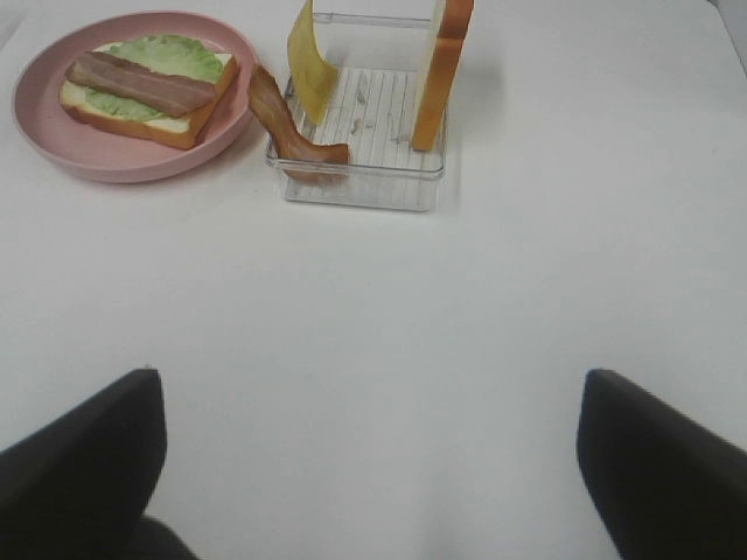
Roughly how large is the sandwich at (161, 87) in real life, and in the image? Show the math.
True size: about 12.7 cm
Edges: (69, 66), (219, 100)
Size in the image = sqrt((219 - 69)^2 + (100 - 66)^2) = 154 px
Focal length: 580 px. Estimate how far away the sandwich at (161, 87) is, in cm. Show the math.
Depth = focal length * true size / size in the image = 580 * 12.7 / 154 = 47.8 cm
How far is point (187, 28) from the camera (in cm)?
55.6
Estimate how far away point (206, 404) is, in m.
0.362
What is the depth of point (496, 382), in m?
0.370
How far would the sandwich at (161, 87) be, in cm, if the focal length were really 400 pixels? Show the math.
Depth = focal length * true size / size in the image = 400 * 12.7 / 154 = 33.0 cm
